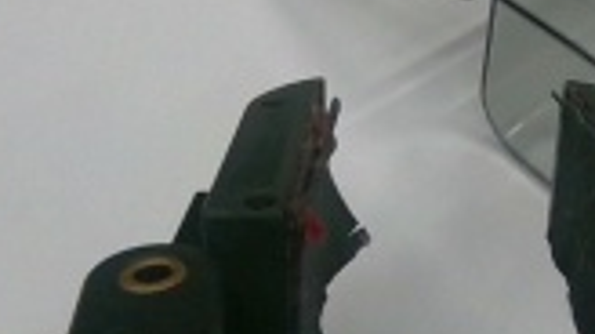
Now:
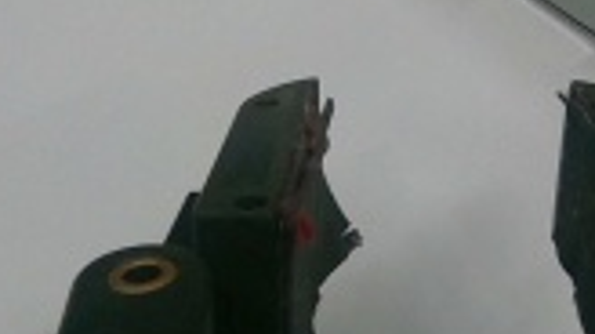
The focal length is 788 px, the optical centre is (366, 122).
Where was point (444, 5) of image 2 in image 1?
[451, 198]
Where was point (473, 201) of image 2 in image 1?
out of view
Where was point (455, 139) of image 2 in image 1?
out of view
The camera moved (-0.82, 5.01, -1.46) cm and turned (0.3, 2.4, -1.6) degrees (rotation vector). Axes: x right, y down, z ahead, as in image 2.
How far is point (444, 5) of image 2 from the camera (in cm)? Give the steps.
Match in image 1: (451, 198)
Lens distortion: small
Corrected for the turn = (451, 198) rotated by (-0.3, -2.4, 1.6) degrees = (416, 204)
Parallax in y = 204 − 5 = 199 px
Pixels from centre = 204 − 122 = 82 px
Depth = (focal length × move down − pixels from centre × move ahead) ÷ parallax = (788 × 5.01 − 82 × (-1.46)) ÷ 199 = (3947.88 − (-119.72)) ÷ 199 = 4067.6 ÷ 199 = 20.4 cm
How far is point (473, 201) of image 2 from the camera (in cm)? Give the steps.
Match in image 1: out of view, so can't triangulate
Depth by eye ≈ 16.3 cm
